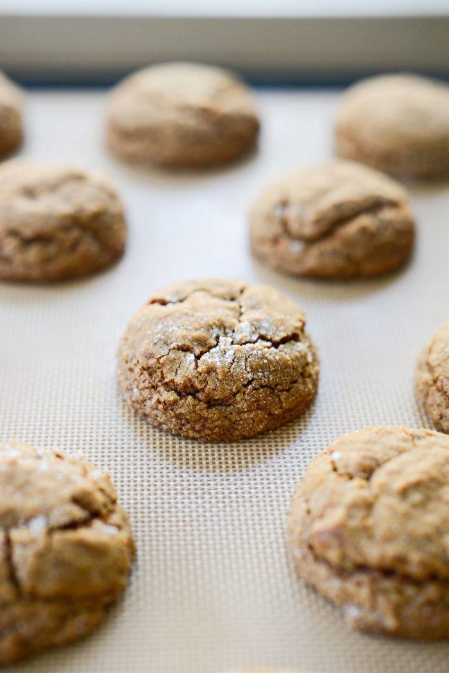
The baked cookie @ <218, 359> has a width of 6.4 centimetres.
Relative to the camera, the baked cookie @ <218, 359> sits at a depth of 32.3 centimetres.
